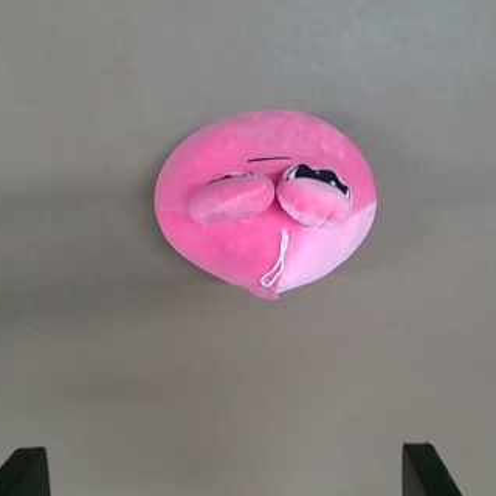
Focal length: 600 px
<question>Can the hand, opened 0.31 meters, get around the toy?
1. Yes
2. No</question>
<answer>1.</answer>
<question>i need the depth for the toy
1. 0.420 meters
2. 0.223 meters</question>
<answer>1.</answer>
